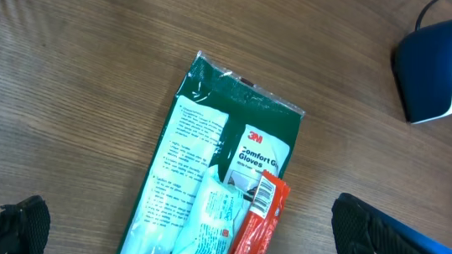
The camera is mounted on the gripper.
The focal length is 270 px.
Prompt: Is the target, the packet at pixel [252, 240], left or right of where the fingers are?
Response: right

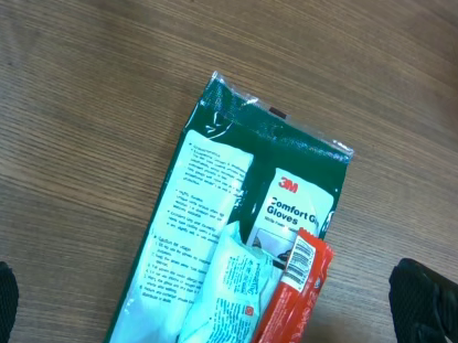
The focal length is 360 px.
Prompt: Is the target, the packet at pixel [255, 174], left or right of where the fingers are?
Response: right

